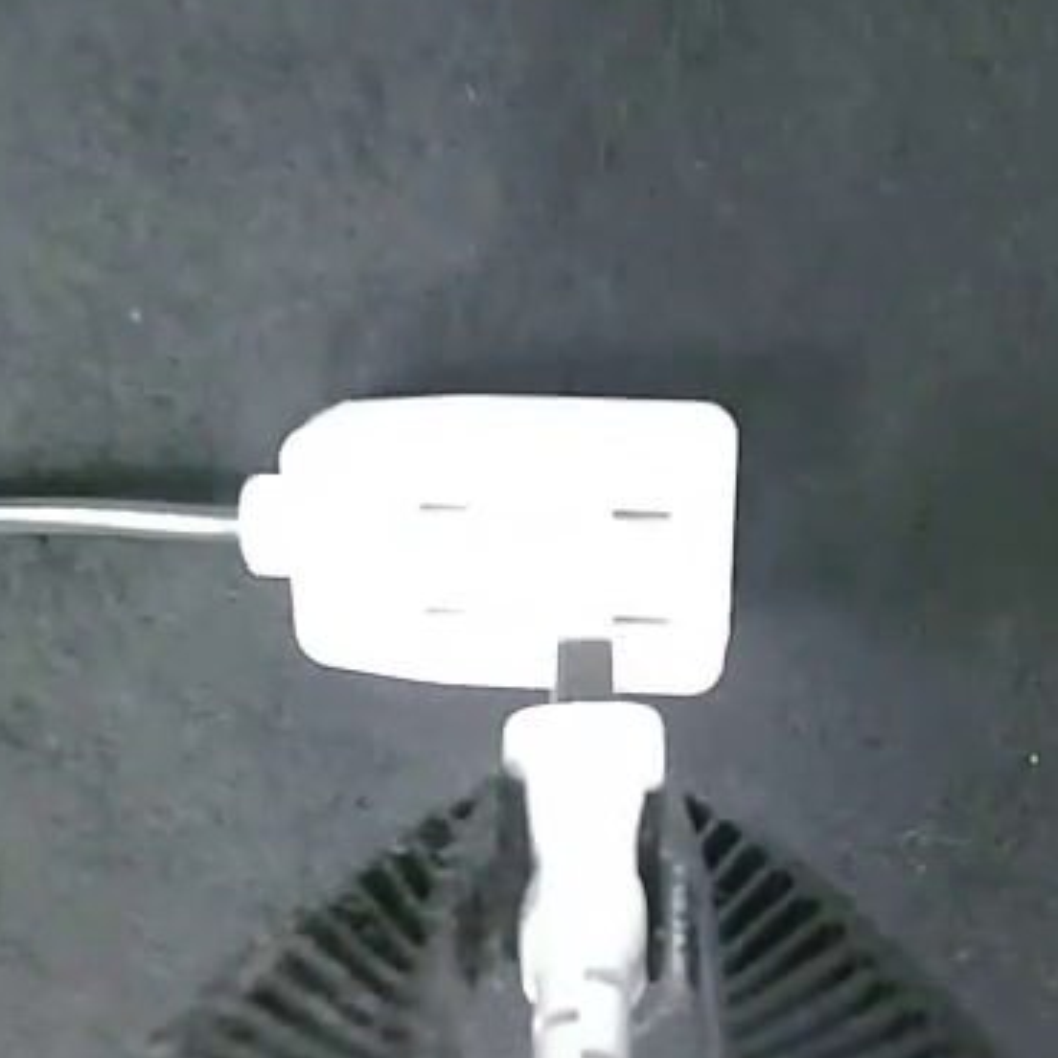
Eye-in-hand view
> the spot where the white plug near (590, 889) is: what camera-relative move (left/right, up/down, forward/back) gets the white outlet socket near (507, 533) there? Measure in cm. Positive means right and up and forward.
[1.1, -3.6, -2.2]
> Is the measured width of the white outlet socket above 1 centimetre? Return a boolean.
true
